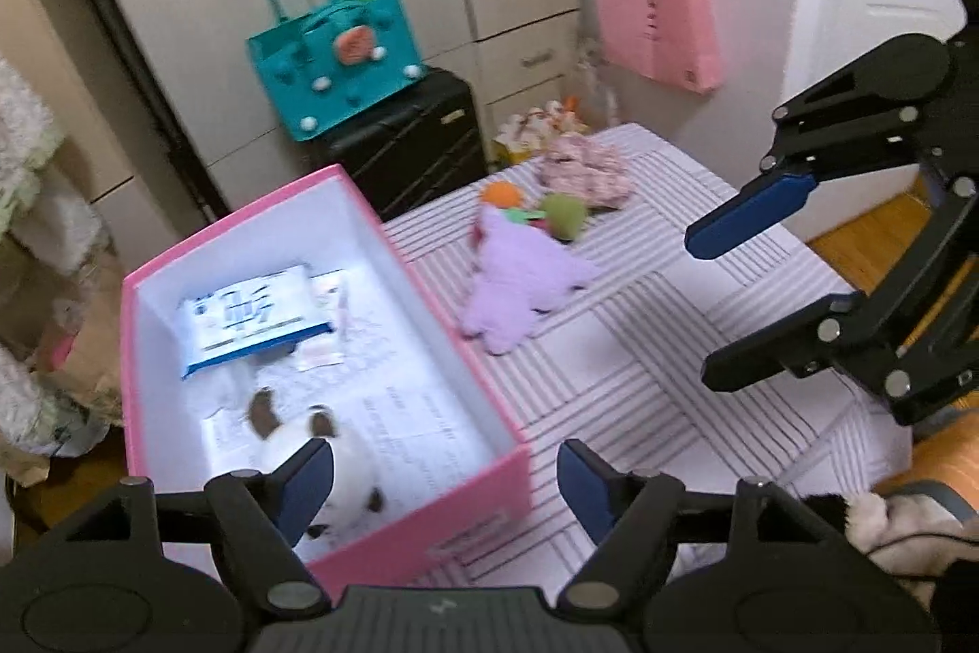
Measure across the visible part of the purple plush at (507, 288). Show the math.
Physical size: about 9.8 cm
Edges: (476, 337), (544, 232)
Apparent size = sqrt((544 - 476)^2 + (337 - 232)^2) = 125 px
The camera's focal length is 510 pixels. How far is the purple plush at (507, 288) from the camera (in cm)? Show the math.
Depth = focal length * physical size / apparent size = 510 * 9.8 / 125 = 40.0 cm
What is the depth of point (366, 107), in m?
0.924
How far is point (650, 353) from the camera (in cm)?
35.9
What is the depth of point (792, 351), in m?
0.120
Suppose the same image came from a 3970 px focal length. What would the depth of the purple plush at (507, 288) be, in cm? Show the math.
Depth = focal length * physical size / apparent size = 3970 * 9.8 / 125 = 311.2 cm
